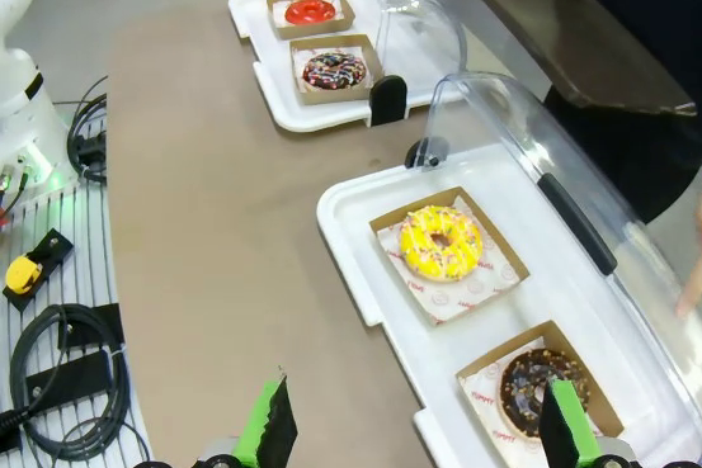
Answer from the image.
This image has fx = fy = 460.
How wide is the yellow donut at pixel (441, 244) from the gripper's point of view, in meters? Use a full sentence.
Measured across, the yellow donut at pixel (441, 244) comes to 0.091 meters.

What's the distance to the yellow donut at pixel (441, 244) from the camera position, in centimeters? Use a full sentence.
Measured from the camera, the yellow donut at pixel (441, 244) is 51.8 centimeters away.

